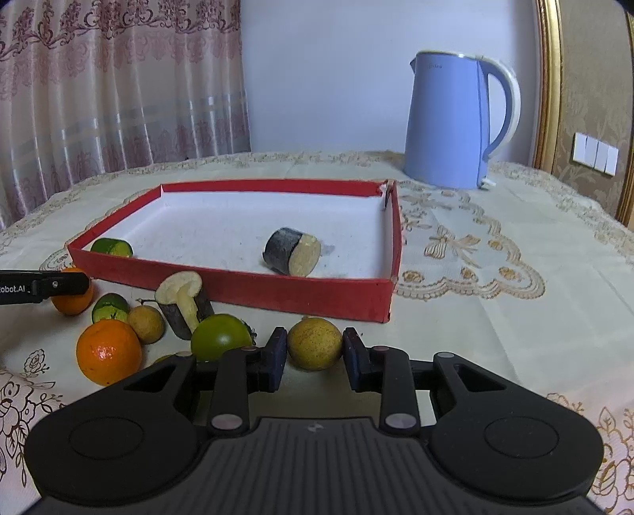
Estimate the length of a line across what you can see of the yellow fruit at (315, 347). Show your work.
Actual span ≈ 2.5 cm
Opposite edges: (315, 317), (315, 370)
Apparent span = 370 - 317 = 53 px
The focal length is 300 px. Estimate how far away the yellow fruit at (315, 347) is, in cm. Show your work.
Depth = focal length × actual span / apparent span = 300 × 2.5 / 53 = 14.2 cm
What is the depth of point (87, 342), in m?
0.129
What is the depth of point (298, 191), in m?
0.351
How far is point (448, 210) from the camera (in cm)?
35.2
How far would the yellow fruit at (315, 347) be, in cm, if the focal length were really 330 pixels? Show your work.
Depth = focal length × actual span / apparent span = 330 × 2.5 / 53 = 15.6 cm
